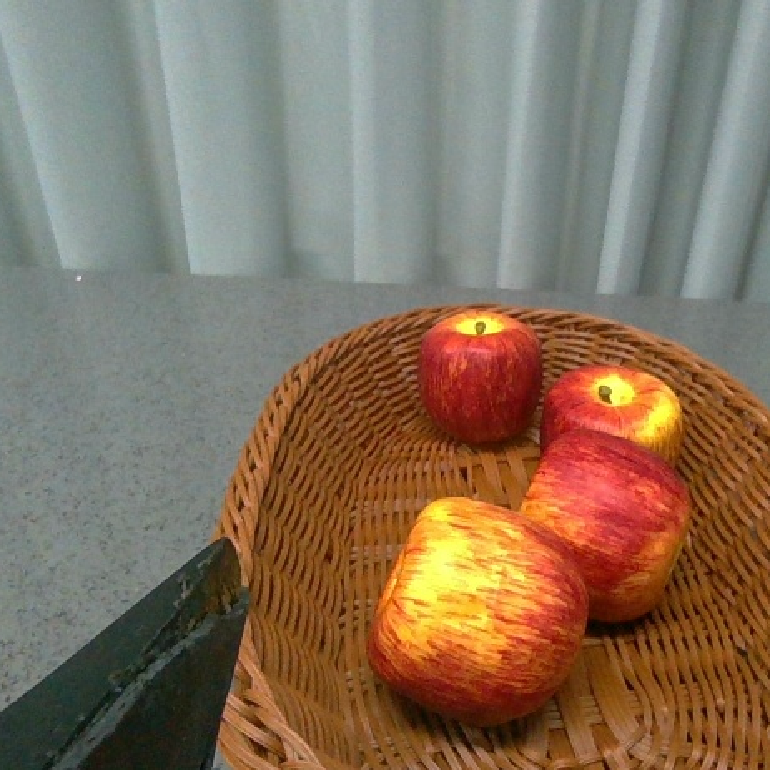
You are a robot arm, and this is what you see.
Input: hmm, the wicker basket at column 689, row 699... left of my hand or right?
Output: Relative to my fingers, the wicker basket at column 689, row 699 is on my right.
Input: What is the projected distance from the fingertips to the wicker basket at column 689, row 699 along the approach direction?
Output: The remaining forward travel before the fingers are even with the wicker basket at column 689, row 699 is 3.0 in.
